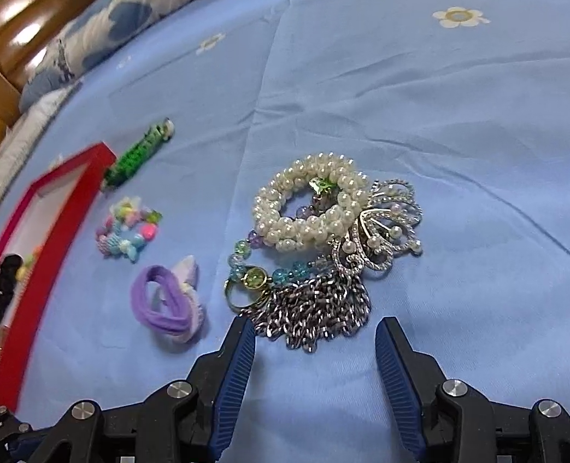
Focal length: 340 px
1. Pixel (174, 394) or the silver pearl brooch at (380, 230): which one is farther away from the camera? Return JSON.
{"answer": "silver pearl brooch at (380, 230)"}
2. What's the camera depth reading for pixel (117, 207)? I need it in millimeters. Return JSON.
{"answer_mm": 266}
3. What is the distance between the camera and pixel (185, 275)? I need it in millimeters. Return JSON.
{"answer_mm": 171}
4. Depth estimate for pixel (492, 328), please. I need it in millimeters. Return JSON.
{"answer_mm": 99}
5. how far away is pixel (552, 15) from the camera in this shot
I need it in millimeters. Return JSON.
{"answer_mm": 180}
